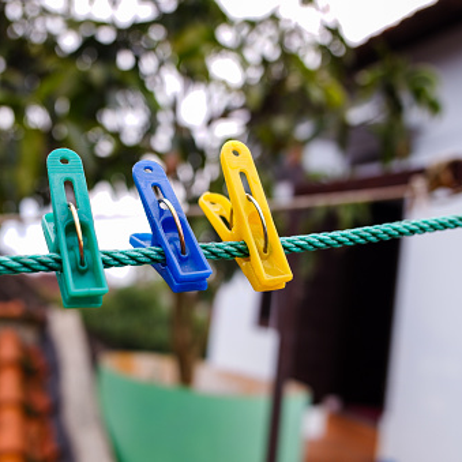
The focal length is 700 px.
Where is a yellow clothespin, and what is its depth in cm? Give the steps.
Position in the image: (247, 220)
Edges: (222, 147), (271, 289)
Apparent size = sqrt((271 - 222)^2 + (289 - 147)^2) = 150 px
Physical size: about 6.4 cm
Distance = focal length * physical size / apparent size = 700 * 6.4 / 150 = 29.9 cm
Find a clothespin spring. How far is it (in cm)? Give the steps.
Position in the image: (78, 231)
Edges: (67, 203), (85, 265)
Apparent size = sqrt((85 - 67)^2 + (265 - 203)^2) = 65 px
Physical size: about 2.4 cm
Distance = focal length * physical size / apparent size = 700 * 2.4 / 65 = 25.8 cm
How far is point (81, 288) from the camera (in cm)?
25.9
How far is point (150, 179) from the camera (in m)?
0.296
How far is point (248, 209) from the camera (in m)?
0.301
